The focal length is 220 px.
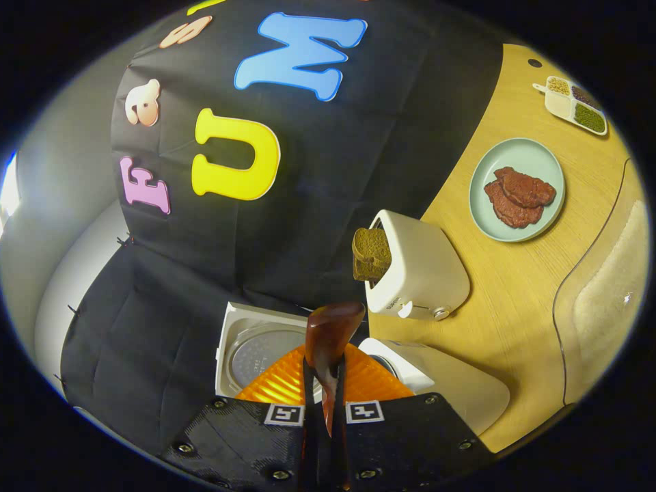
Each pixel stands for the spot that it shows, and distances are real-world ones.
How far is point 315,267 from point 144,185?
0.831 meters

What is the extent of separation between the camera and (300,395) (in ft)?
0.243

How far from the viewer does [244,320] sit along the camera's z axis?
0.322 m

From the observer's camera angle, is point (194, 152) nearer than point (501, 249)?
No

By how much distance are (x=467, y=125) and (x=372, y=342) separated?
1.994ft

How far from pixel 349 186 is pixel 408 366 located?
1.708ft

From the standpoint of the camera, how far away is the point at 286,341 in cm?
34.7

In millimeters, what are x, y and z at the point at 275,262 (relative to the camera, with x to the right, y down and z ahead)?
(-205, 71, 835)

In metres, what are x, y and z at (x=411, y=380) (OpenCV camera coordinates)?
(0.100, 0.177, 0.199)

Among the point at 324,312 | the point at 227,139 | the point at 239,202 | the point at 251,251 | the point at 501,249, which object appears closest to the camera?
the point at 324,312

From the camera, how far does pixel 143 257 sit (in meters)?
0.953

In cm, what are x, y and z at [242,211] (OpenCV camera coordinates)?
(-28.5, -13.3, 69.3)

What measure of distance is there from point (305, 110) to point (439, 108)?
13.25 inches

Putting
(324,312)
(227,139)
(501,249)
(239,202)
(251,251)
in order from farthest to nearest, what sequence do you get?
(251,251), (239,202), (227,139), (501,249), (324,312)

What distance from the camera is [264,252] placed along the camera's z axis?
0.807 metres

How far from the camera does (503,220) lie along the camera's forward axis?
280mm

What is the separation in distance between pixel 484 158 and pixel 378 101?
0.284m

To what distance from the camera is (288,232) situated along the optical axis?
730 millimetres

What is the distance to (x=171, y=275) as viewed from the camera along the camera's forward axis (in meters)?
0.985

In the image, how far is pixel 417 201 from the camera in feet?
1.975

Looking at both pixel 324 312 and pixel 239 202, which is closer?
pixel 324 312

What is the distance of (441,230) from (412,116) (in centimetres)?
32.3

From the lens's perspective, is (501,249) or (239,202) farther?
(239,202)
